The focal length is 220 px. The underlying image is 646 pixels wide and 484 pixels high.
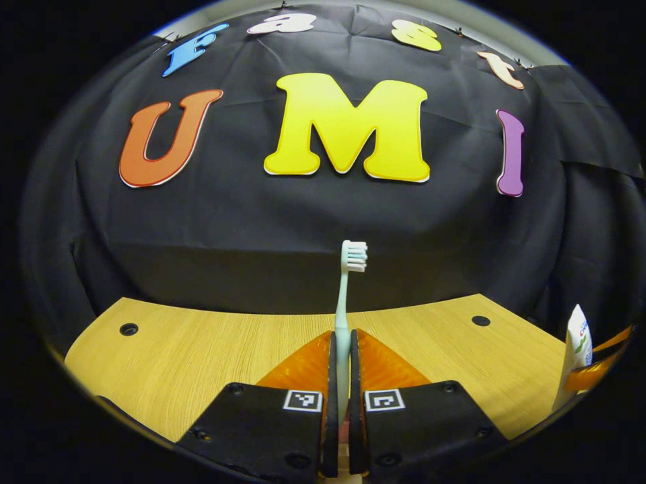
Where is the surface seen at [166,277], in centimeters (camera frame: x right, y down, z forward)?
(-37.8, 9.1, 41.0)

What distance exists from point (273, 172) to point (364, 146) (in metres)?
0.20

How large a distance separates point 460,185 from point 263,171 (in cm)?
46.4

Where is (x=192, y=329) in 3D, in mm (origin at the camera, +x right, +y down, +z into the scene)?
(-288, 209, 365)

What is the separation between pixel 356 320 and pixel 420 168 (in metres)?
0.42

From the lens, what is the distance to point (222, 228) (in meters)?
0.40

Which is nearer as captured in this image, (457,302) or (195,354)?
(195,354)

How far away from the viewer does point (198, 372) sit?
0.25 m

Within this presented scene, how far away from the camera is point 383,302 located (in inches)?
19.51

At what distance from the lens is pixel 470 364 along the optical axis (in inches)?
10.77

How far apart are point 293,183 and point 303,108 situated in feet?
0.64

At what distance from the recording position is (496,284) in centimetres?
52.9

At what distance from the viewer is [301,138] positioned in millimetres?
393

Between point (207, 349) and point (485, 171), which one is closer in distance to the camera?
point (207, 349)

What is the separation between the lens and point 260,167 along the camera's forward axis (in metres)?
0.40

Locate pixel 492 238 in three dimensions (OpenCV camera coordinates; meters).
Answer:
(0.488, -0.013, 0.485)

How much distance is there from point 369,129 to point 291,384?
1.596 feet

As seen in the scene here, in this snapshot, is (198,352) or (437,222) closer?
(198,352)

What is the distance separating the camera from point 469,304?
0.50m

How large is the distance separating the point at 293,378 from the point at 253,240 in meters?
0.36

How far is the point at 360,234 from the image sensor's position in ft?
1.45
